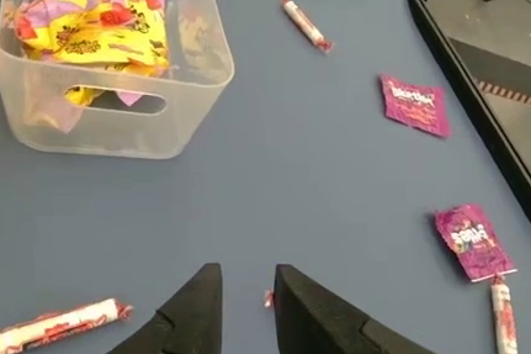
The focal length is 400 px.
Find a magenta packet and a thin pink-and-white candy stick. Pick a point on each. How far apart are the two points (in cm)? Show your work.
Magenta packet: pixel (463, 225), depth: about 36.7 cm
Thin pink-and-white candy stick: pixel (502, 297), depth: about 33.4 cm
Offset in the image plane: about 6.1 cm
Depth offset = 36.7 - 33.4 = 3.3 cm
Distance = sqrt(offset in the image plane^2 + depth offset^2) = sqrt(6.1^2 + 3.3^2) = 6.9 cm
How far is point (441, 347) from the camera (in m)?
0.298
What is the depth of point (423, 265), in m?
0.335
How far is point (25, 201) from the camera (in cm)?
24.9
